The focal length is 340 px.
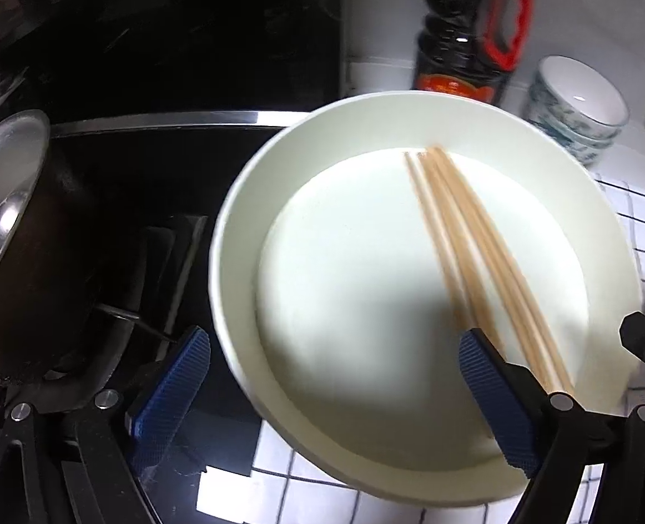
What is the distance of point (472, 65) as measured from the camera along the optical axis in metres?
0.237

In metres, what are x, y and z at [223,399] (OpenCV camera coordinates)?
(-0.068, 0.095, 0.216)

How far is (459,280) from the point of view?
229 mm

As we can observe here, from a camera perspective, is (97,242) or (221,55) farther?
(221,55)

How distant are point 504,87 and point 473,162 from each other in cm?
8.4

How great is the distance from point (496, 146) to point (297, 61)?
0.201m

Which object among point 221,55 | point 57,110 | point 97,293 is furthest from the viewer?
point 57,110

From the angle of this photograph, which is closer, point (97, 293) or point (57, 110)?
point (97, 293)

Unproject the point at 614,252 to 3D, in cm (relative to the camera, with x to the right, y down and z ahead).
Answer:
(22.0, -0.2, 18.8)

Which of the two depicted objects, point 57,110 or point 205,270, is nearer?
point 205,270

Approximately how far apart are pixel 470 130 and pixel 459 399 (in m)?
0.217

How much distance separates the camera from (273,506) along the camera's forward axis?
17.1 cm

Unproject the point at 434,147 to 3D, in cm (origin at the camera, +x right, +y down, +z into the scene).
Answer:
(10.0, -10.1, 28.0)

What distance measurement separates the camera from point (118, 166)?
13.17 inches

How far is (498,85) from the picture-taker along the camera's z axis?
0.816 feet

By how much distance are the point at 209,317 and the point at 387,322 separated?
13.1cm

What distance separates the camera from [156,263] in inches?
10.43

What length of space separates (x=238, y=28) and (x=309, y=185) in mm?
169

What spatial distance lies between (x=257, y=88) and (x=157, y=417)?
33.0cm

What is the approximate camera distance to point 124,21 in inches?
9.64

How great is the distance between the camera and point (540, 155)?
234 mm

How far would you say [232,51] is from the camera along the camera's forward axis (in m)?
0.281

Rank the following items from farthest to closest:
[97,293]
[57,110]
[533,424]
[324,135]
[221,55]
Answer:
[57,110]
[221,55]
[324,135]
[97,293]
[533,424]
